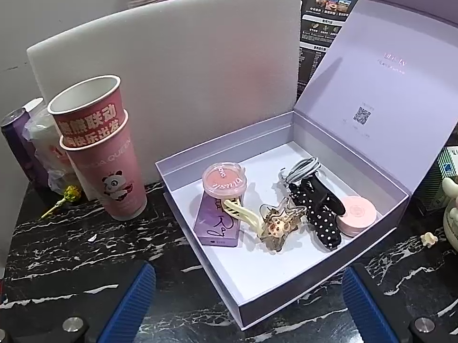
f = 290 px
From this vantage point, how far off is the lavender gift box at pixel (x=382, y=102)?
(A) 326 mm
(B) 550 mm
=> A
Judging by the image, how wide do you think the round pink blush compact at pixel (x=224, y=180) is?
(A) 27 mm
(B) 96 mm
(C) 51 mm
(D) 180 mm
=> C
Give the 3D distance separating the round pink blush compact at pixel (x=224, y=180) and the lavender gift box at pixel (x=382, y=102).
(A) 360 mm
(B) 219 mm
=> B
